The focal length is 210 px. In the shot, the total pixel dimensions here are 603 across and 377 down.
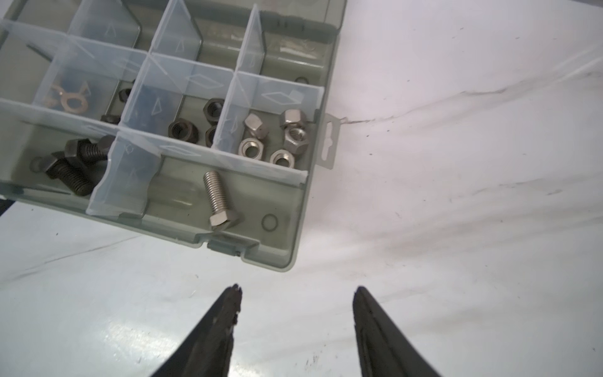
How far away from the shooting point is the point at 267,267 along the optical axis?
0.491 feet

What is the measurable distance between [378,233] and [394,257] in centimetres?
2.5

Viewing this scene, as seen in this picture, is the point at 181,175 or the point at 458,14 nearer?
the point at 181,175

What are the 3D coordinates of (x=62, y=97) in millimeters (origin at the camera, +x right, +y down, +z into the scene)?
(-197, -65, 179)

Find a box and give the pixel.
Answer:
(280, 254)

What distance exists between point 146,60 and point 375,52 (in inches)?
8.91

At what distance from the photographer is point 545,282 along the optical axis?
0.631 ft

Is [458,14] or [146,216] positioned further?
[458,14]

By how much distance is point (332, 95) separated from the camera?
22.9 centimetres

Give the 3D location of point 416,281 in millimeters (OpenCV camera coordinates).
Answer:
(112, 88, 193)

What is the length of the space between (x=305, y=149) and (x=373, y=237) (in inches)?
3.99

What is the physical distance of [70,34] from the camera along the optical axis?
17.4 cm

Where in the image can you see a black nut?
[124,94]

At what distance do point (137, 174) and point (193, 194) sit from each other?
1.88 inches

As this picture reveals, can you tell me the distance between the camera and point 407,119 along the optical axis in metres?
0.22

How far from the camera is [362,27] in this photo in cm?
24.6

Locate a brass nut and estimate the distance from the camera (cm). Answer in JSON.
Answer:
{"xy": [67, 98], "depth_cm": 18.2}

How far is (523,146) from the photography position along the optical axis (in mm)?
217

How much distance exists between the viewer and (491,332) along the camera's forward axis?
18.5 cm
